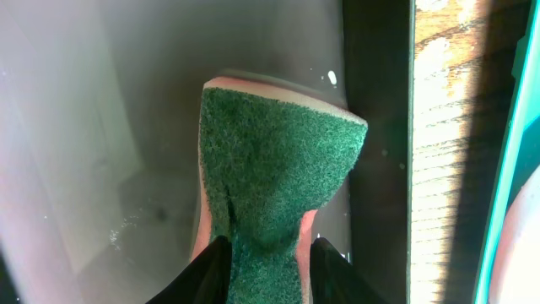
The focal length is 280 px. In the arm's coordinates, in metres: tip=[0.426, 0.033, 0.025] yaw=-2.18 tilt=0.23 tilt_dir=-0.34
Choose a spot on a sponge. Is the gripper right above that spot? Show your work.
Sponge: at (282, 140)
Going straight down, the gripper lands at: (268, 249)
Gap right in the image: about 0.004 m
Gap up in the image: about 0.039 m
Image right, in the arm's axes = (cos(yaw), sin(yaw)) = (cos(-2.18), sin(-2.18)) = (-0.572, -0.820)
Image up, in the arm's axes = (-sin(yaw), cos(yaw)) = (0.820, -0.572)
Move = gap right * image right + gap up * image up = 0.004 * (-0.572, -0.820) + 0.039 * (0.820, -0.572) = (0.030, -0.026) m
New position = tip + move = (0.426, 0.033) + (0.030, -0.026) = (0.456, 0.007) m
Length of the move = sqrt(0.030^2 + (-0.026)^2) = 0.040 m
Lined up (within 0.02 m)? 0.040 >= 0.02, so no
